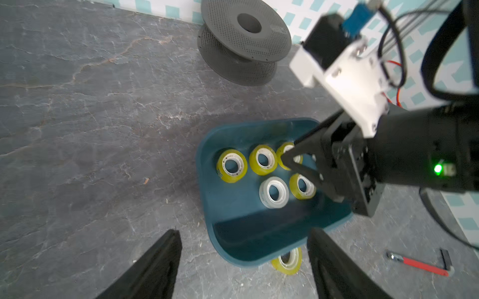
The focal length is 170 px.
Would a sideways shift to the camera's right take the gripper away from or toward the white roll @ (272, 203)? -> toward
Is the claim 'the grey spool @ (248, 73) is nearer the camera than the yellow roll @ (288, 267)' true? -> no
